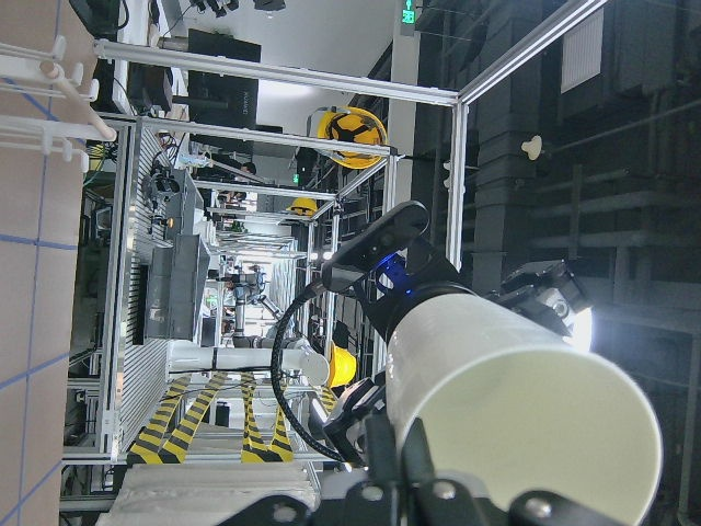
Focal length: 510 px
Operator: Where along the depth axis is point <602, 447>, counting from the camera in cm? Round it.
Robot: 16 cm.
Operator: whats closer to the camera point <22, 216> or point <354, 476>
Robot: Point <354, 476>.
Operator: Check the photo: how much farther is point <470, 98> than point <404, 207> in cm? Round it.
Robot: 99 cm.
